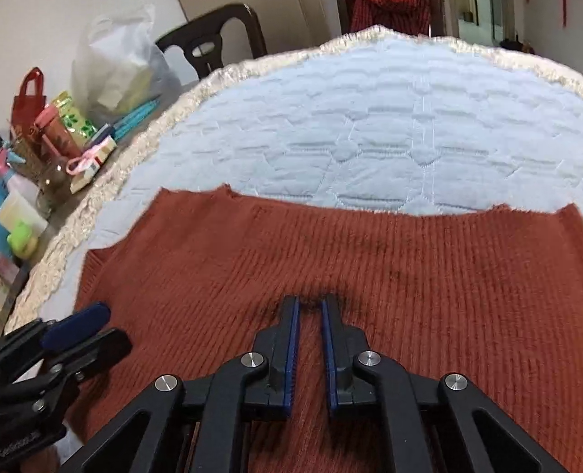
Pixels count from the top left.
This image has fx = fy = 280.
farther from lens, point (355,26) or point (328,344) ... point (355,26)
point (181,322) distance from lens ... 13 centimetres
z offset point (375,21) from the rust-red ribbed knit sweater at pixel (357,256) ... 57 centimetres
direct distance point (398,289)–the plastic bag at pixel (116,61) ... 87 centimetres
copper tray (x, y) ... not visible
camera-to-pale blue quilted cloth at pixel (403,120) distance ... 21 centimetres
